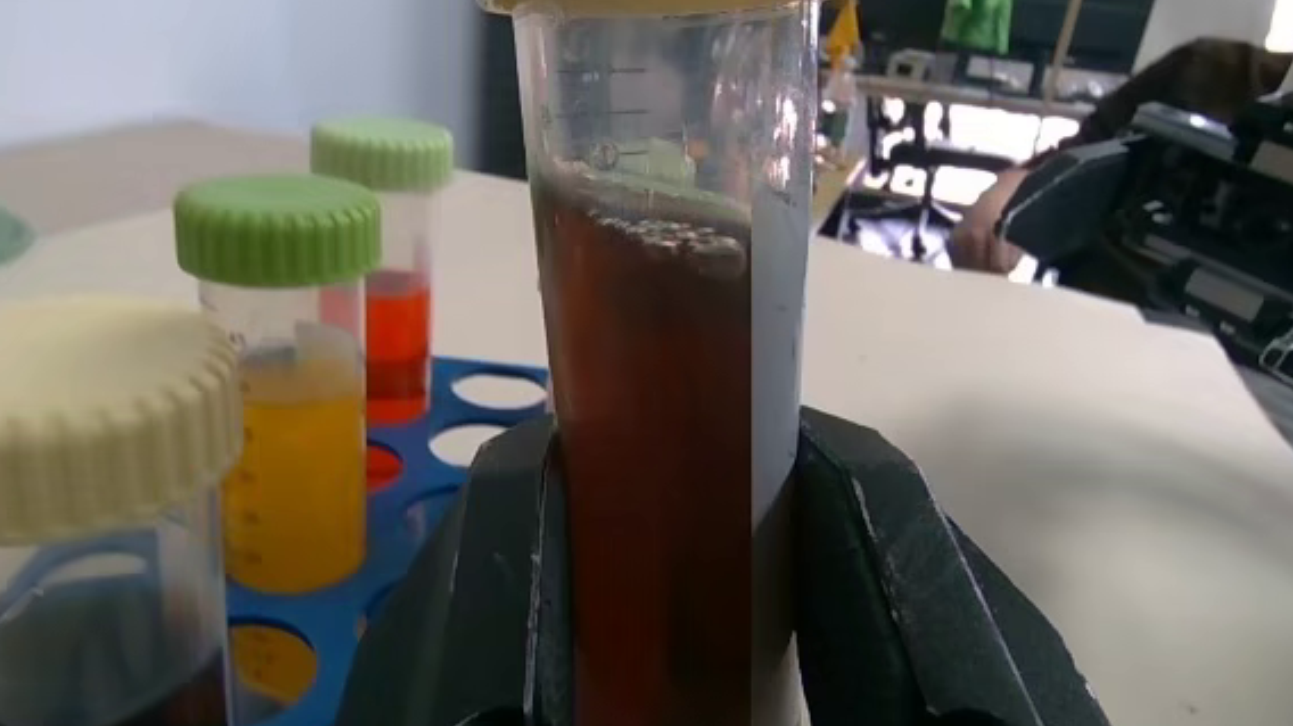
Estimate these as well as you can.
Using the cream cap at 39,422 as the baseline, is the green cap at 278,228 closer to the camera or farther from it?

farther

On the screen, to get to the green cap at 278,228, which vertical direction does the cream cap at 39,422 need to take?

up

